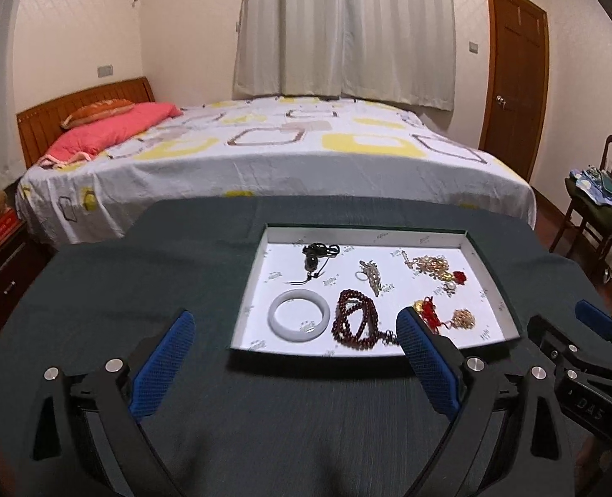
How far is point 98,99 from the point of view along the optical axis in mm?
1078

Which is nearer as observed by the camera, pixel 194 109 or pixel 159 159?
pixel 159 159

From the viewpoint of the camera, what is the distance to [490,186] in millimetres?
526

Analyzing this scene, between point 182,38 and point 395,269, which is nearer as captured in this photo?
point 395,269

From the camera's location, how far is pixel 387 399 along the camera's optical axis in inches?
8.14

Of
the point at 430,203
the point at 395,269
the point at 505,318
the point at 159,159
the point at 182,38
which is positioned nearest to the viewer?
the point at 505,318

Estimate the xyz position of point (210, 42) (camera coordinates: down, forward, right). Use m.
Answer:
(-1.588, 1.405, -0.718)

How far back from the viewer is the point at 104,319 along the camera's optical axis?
26.0 cm

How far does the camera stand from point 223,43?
141.9 cm

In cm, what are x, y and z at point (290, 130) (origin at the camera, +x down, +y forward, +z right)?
(-37.9, 76.7, -4.8)

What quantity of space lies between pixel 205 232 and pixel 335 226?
0.231m

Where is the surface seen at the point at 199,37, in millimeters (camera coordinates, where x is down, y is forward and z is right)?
(-1644, 1370, -818)

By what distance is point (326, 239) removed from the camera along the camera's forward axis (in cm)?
38.6

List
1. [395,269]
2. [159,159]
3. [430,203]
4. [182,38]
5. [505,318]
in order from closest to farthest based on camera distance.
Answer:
[505,318] → [395,269] → [430,203] → [159,159] → [182,38]

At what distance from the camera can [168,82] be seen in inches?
62.46

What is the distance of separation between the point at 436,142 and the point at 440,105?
127.4 centimetres

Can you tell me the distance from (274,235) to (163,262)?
17.9 centimetres

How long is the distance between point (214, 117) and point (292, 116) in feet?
1.370

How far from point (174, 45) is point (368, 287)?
7.542 feet

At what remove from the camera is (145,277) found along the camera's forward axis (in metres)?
0.325

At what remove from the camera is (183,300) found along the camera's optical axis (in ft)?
0.976

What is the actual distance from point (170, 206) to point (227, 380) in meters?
0.467
